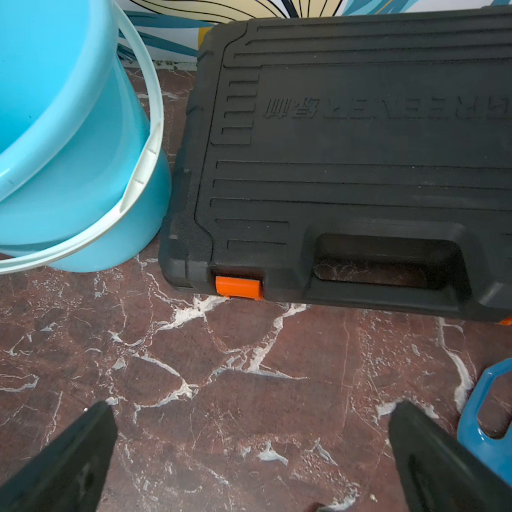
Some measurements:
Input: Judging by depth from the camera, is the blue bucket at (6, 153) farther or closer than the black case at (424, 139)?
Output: closer
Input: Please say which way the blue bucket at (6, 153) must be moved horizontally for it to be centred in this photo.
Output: right
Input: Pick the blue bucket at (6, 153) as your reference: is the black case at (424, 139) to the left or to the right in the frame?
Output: right
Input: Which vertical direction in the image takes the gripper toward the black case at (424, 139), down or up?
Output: up
